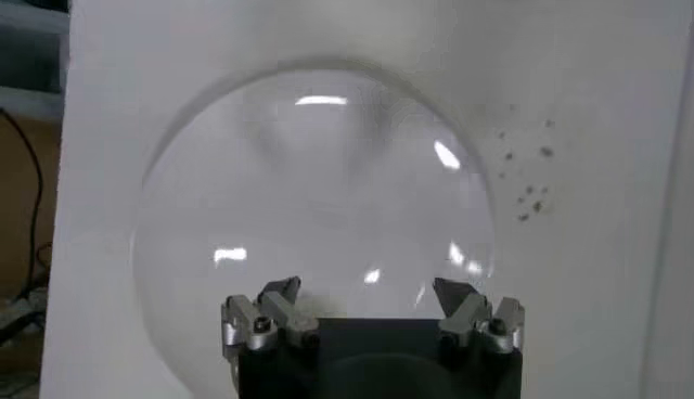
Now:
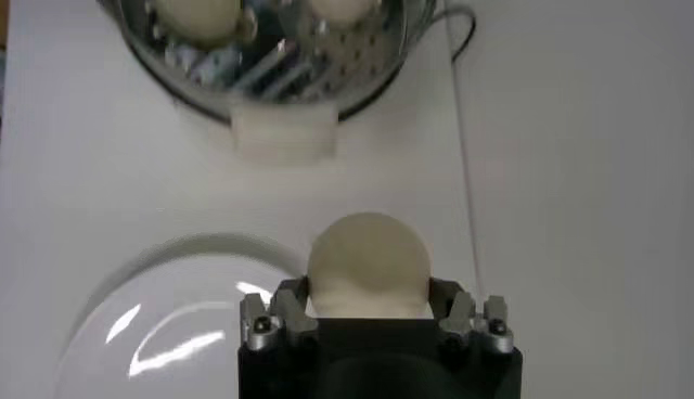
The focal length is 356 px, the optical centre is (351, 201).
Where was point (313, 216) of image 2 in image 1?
[477, 77]
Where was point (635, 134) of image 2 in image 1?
out of view
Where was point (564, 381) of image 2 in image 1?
out of view
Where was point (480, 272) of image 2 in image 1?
[669, 200]
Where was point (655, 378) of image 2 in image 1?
out of view
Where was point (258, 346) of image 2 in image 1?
on the gripper
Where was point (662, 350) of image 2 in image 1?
out of view
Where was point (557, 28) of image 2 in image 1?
out of view
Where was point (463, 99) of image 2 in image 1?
out of view
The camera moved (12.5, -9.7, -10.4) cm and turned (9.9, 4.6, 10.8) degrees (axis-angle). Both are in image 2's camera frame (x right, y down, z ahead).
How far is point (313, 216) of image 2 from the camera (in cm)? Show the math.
Match in image 1: (477, 77)
Lens distortion: small
Corrected for the turn = (477, 77) rotated by (-9.9, -4.6, -10.8) degrees = (423, 127)
Disparity in x = 423 - 313 = 110 px
Pixels from centre = 423 - 351 = 72 px
Depth = (focal length * move right - pixels from centre * move ahead) / disparity = (356 * 12.5 - 72 * (-10.4)) / 110 = (4450 - (-748.8)) / 110 = 5198.8 / 110 = 47.3 cm
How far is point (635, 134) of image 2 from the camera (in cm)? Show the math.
Match in image 1: out of view, so can't triangulate
Depth ≈ 60.5 cm
